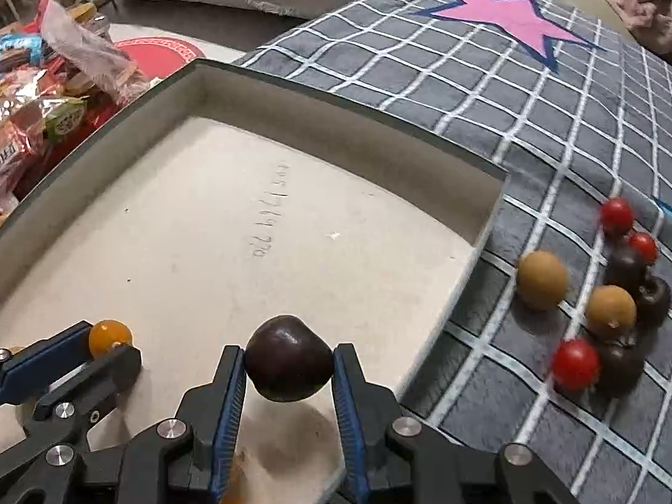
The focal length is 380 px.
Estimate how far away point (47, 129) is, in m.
0.454
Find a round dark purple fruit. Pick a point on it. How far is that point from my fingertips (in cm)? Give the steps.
Where the fingertips would meet: pixel (289, 367), depth ~ 12.9 cm
Round dark purple fruit: pixel (290, 367), depth ~ 11.2 cm
Forward = object depth - fingertip depth = 11.2 - 12.9 = -1.7 cm
Right of the fingertips ~ 0.0 cm
Down from the fingertips ~ -0.5 cm
Distance = sqrt(forward**2 + right**2 + down**2) = sqrt((-1.7)**2 + 0.0**2 + (-0.5)**2) = 1.8 cm
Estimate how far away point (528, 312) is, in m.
0.147
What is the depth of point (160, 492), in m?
0.059
